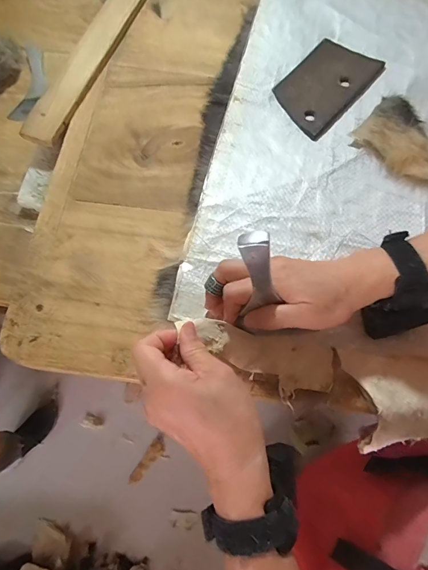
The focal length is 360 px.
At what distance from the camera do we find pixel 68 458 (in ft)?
4.135

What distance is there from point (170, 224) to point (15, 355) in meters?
0.217

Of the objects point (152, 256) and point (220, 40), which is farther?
point (220, 40)

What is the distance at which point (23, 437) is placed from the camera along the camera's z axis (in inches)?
47.46

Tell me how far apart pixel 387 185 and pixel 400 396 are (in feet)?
0.809

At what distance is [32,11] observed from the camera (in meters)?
0.611

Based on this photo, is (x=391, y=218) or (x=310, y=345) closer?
(x=310, y=345)

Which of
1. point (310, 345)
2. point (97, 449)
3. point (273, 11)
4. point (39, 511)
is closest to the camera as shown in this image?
point (310, 345)

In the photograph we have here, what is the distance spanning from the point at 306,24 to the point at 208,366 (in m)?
0.524

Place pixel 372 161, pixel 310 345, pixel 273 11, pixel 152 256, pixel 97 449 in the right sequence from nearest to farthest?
pixel 310 345
pixel 152 256
pixel 372 161
pixel 273 11
pixel 97 449

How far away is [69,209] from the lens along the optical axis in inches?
16.80

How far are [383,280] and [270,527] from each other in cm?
21.7

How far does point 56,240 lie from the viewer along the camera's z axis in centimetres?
41.1

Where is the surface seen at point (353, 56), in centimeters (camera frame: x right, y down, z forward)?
(19.8, -32.5, 51.8)

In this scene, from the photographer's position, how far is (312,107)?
1.567 feet

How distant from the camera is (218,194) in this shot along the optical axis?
42.2 cm

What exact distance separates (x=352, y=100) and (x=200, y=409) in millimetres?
462

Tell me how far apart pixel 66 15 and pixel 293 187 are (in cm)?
50.5

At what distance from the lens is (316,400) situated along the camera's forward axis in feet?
1.150

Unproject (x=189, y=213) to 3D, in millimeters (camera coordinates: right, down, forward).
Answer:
(-29, -85, 427)

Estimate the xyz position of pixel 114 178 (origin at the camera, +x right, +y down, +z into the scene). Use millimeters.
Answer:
(-122, -130, 443)

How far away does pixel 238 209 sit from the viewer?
41.8 cm

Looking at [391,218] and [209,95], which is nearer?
[391,218]
